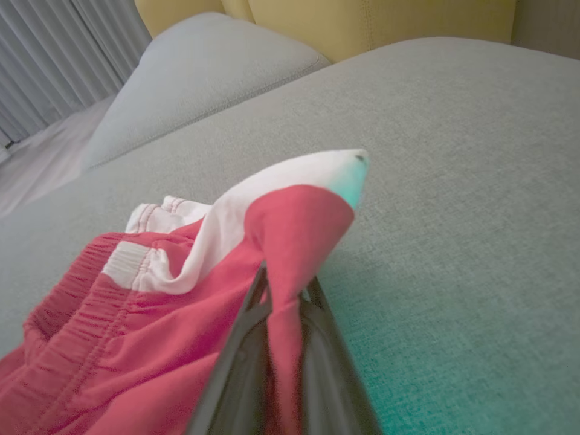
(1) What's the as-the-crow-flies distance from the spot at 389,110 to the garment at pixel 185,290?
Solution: approx. 21 cm
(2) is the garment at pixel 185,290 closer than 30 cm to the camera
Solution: yes
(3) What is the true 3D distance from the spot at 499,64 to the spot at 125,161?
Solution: approx. 39 cm
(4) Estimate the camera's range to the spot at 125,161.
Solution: approx. 34 cm
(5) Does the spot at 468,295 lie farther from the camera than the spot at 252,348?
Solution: yes
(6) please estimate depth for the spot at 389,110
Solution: approx. 25 cm
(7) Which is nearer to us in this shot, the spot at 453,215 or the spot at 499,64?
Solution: the spot at 453,215
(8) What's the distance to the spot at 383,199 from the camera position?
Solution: approx. 18 cm
